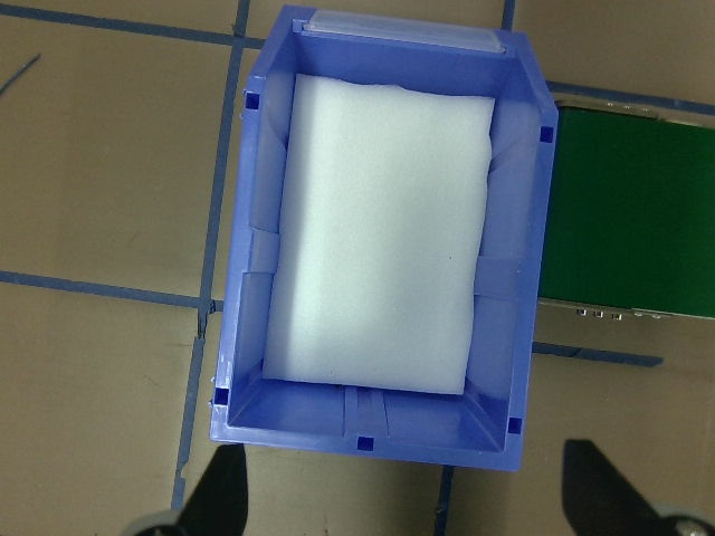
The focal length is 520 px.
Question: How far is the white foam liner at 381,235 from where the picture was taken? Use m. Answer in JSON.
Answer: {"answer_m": 0.429}

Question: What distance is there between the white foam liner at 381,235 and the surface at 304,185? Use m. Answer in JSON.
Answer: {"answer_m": 0.076}

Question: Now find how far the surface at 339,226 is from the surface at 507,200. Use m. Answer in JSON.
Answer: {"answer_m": 0.136}

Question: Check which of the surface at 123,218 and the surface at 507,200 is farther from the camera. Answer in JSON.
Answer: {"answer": "surface at 123,218"}

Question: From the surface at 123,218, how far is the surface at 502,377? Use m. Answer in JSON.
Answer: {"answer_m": 0.348}

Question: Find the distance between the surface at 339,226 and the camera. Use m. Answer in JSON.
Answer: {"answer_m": 0.428}

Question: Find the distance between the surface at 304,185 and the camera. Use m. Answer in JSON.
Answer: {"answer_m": 0.428}

